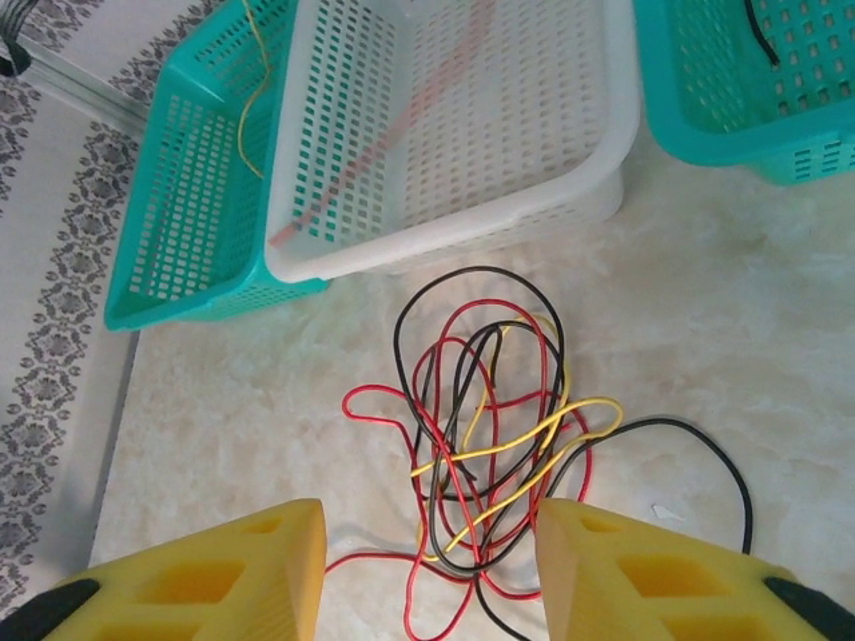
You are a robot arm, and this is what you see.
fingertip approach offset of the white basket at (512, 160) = 0.34 m
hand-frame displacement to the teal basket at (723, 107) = Right: 0.15 m, up: 0.06 m, forward: 0.22 m
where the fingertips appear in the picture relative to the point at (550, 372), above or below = Below
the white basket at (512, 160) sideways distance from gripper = Right: 0.06 m
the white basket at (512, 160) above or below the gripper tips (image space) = Above
